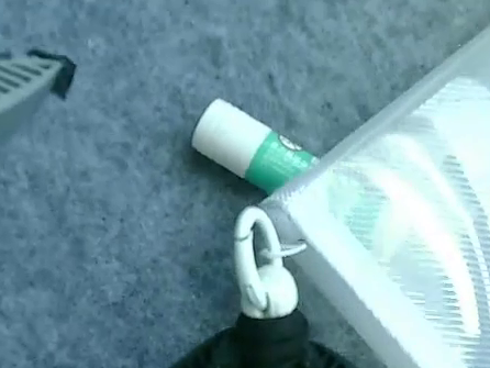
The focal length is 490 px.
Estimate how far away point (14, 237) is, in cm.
17.3
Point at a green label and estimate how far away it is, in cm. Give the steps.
Position in the image: (278, 160)
Edges: (265, 189), (294, 143)
Size in pixels = sqrt((294 - 265)^2 + (189 - 143)^2) = 54 px
True size ≈ 1.8 cm
Distance = focal length * true size / size in pixels = 490 * 1.8 / 54 = 16.3 cm
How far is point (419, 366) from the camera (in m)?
0.14
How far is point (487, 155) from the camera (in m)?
0.19
